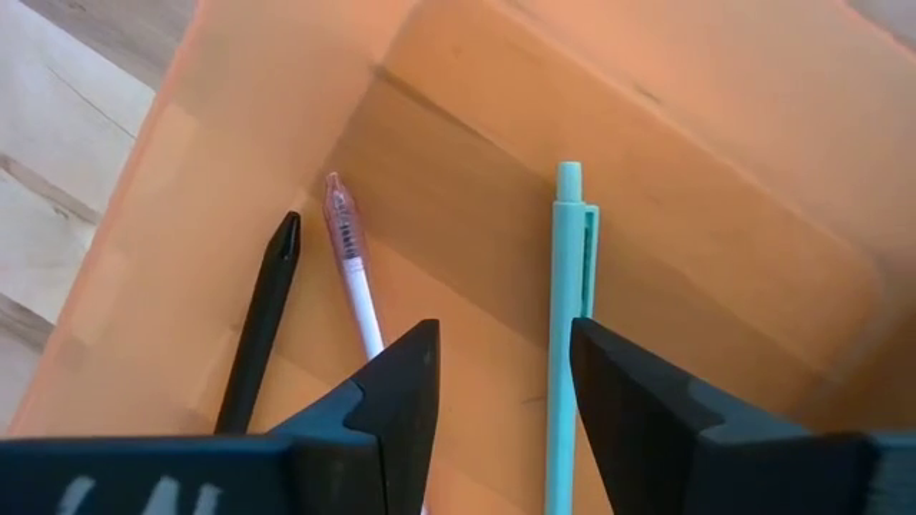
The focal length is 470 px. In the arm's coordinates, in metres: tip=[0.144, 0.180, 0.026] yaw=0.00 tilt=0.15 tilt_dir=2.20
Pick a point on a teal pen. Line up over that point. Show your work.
Teal pen: pixel (574, 252)
Going straight down, the gripper lands at: (512, 289)
Error right in the picture ≈ 0.018 m
Error up in the picture ≈ 0.013 m
Picture right, in the arm's axes = (cos(yaw), sin(yaw)) = (cos(0.00), sin(0.00)) = (1.000, 0.000)
Picture up, in the arm's axes = (-sin(yaw), cos(yaw)) = (0.000, 1.000)
Move = error right × picture right + error up × picture up = 0.018 × (1.000, 0.000) + 0.013 × (0.000, 1.000) = (0.018, 0.013) m
New position = tip + move = (0.144, 0.180) + (0.018, 0.013) = (0.162, 0.193) m
Distance to move = √(0.018² + 0.013²) = 0.022 m
Already lined up (within 0.02 m)? 0.022 ≥ 0.02, so no
